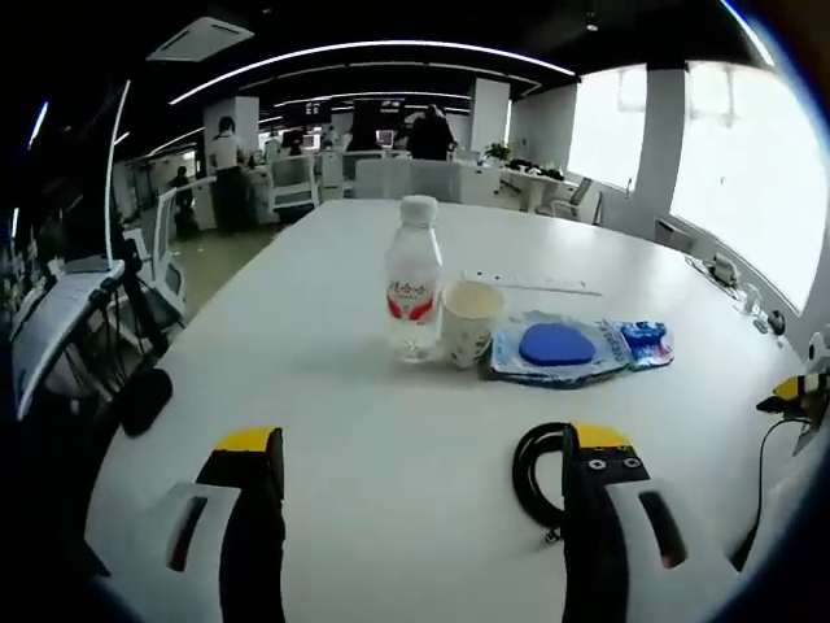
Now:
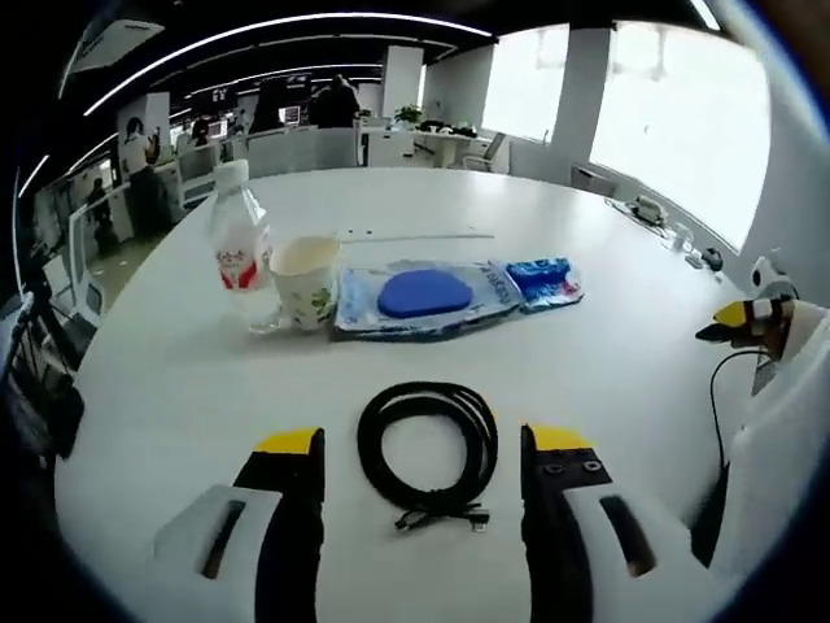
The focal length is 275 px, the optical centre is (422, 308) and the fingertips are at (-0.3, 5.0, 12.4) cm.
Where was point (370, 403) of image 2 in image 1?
[524, 437]
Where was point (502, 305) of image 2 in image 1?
[617, 363]
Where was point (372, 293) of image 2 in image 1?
[514, 340]
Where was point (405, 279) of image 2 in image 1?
[540, 330]
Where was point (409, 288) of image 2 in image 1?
[545, 339]
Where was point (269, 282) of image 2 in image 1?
[435, 318]
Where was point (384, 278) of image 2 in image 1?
[522, 326]
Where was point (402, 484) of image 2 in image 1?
[551, 506]
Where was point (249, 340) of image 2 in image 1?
[399, 367]
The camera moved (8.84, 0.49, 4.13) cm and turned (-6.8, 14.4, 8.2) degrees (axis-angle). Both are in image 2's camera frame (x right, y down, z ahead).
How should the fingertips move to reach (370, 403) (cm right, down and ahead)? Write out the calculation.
In image 1: (524, 437)
Lens distortion: too large to triangulate
Estimated depth ≈ 20.6 cm
Right of the camera ≈ -4.2 cm
Down from the camera ≈ 7.5 cm
From the fingertips = (right, down, depth) − fingertips = (-4.2, 7.5, 20.6) − (-0.3, 5.0, 12.4) = (-3.9, 2.5, 8.2) cm
If I closed now, would that point be between the fingertips? no
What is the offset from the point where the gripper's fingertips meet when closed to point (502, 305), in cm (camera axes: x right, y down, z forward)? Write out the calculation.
In image 1: (617, 363)
Lens distortion: too large to triangulate
Estimated depth ≈ 30.6 cm
Right of the camera ≈ 9.1 cm
Down from the camera ≈ -0.4 cm
From the fingertips = (right, down, depth) − fingertips = (9.1, -0.4, 30.6) − (-0.3, 5.0, 12.4) = (9.4, -5.4, 18.2) cm
If I closed now, would that point be between the fingertips? no
